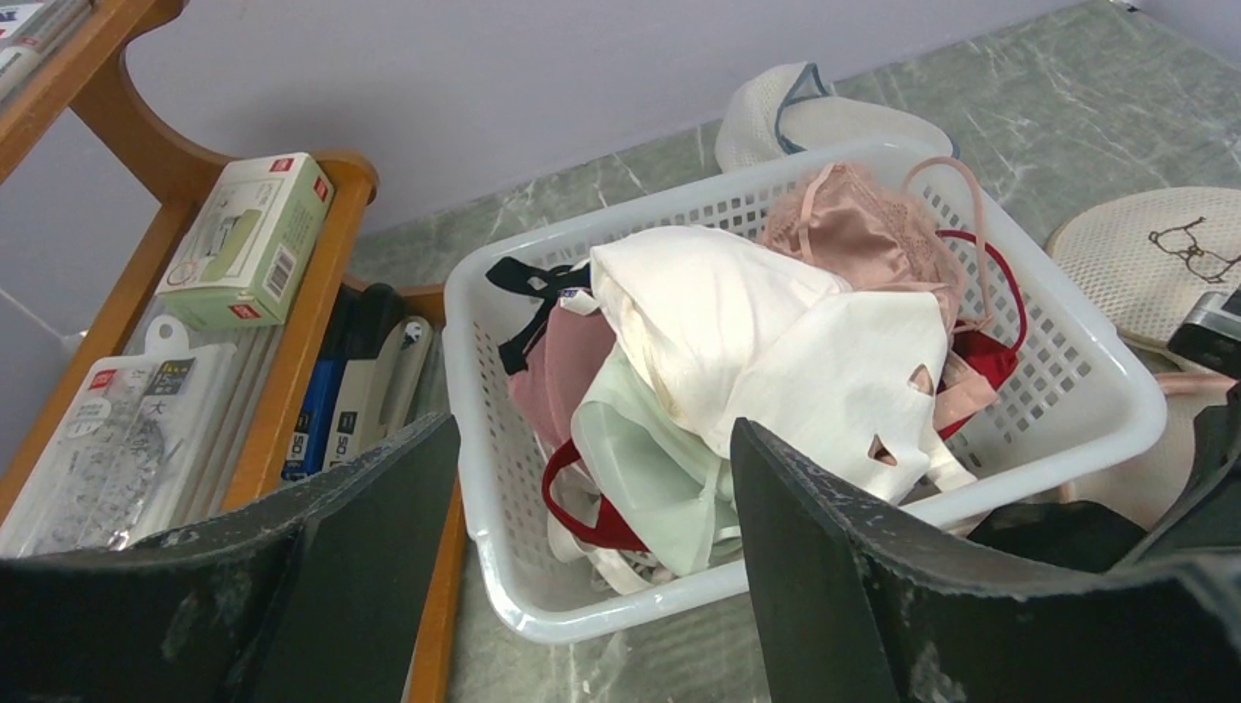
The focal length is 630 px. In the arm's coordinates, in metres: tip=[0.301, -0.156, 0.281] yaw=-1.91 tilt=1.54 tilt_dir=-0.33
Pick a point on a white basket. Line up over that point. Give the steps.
White basket: pixel (1074, 418)
Where the gripper would land: (653, 621)
Offset right in the image ≈ 0.229 m
Offset up in the image ≈ 0.105 m
Image right, in the arm's axes = (cos(yaw), sin(yaw)) = (cos(-1.91), sin(-1.91)) = (-0.333, -0.943)
Image up, in the arm's axes = (-sin(yaw), cos(yaw)) = (0.943, -0.333)
Move = offset right × image right + offset up × image up = 0.229 × (-0.333, -0.943) + 0.105 × (0.943, -0.333) = (0.023, -0.251) m
Goal = tip + move = (0.301, -0.156) + (0.023, -0.251) = (0.324, -0.407) m
Length of the move = √(0.023² + (-0.251)²) = 0.252 m
Already lined up (within 0.02 m)? 0.252 ≥ 0.02, so no
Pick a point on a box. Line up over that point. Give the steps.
Box: pixel (234, 271)
Where the gripper would land: (653, 621)
Offset right in the image ≈ -0.211 m
Offset up in the image ≈ 0.157 m
Image right, in the arm's axes = (cos(yaw), sin(yaw)) = (cos(-1.91), sin(-1.91)) = (-0.333, -0.943)
Image up, in the arm's axes = (-sin(yaw), cos(yaw)) = (0.943, -0.333)
Move = offset right × image right + offset up × image up = -0.211 × (-0.333, -0.943) + 0.157 × (0.943, -0.333) = (0.218, 0.147) m
Goal = tip + move = (0.301, -0.156) + (0.218, 0.147) = (0.519, -0.009) m
Length of the move = √(0.218² + 0.147²) = 0.263 m
Already lined up (within 0.02 m)? 0.263 ≥ 0.02, so no
